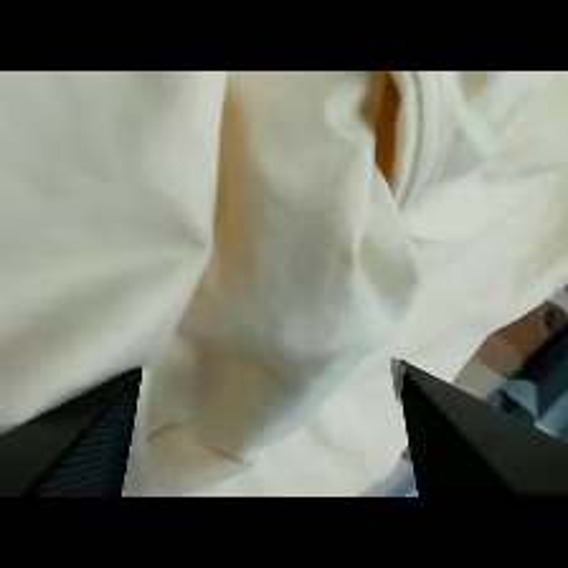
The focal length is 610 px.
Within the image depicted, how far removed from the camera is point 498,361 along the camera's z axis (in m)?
0.435

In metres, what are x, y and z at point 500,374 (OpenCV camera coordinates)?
(0.173, 0.059, 0.447)

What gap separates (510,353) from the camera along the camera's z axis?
443mm

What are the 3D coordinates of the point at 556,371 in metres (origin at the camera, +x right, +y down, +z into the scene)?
(0.229, 0.061, 0.477)

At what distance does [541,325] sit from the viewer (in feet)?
1.492

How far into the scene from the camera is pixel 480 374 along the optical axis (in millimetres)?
426

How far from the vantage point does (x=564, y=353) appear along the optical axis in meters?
0.482

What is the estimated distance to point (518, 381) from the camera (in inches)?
18.26

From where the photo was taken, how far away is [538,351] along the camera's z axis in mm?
471

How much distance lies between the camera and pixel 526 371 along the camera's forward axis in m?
0.470

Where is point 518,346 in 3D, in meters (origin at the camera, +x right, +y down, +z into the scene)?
(0.186, 0.039, 0.445)

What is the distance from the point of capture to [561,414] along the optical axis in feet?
1.569
